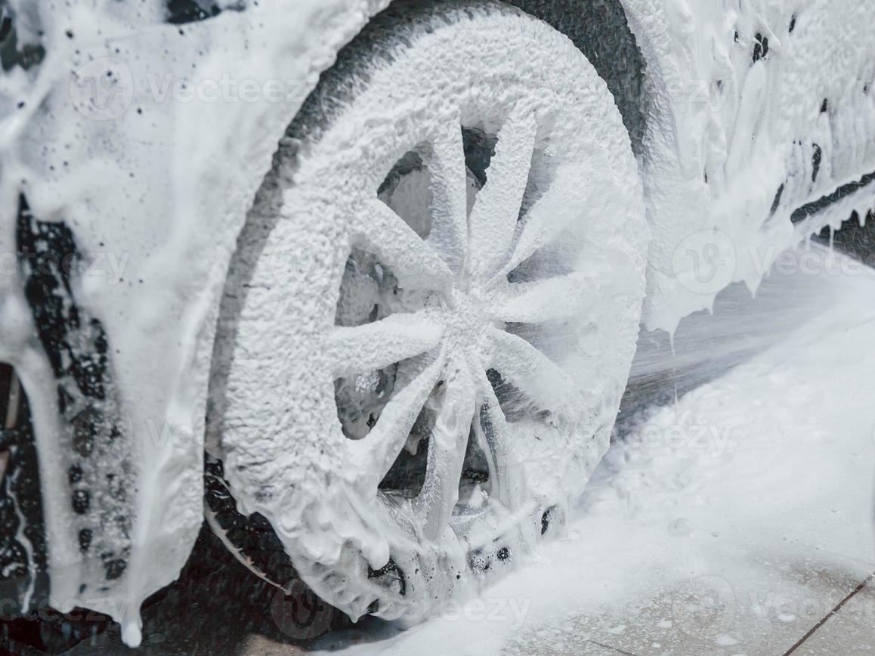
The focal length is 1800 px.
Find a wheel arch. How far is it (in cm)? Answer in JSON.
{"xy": [564, 14], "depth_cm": 204.0}
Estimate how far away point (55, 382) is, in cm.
155.1
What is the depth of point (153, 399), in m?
1.585
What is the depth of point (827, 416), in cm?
258.1
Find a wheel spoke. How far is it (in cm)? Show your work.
Pixel: (446, 452)
Endpoints: (431, 538), (462, 365)
Apparent size = sqrt((462 - 431)^2 + (538 - 365)^2) = 176 px
True size ≈ 18.7 cm
Distance = focal length * true size / apparent size = 1800 * 18.7 / 176 = 191.2 cm
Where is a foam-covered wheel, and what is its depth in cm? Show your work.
Pixel: (432, 308)
Endpoints: (352, 615), (508, 7)
Apparent size = sqrt((508 - 352)^2 + (615 - 7)^2) = 628 px
True size ≈ 66.0 cm
Distance = focal length * true size / apparent size = 1800 * 66.0 / 628 = 189.2 cm
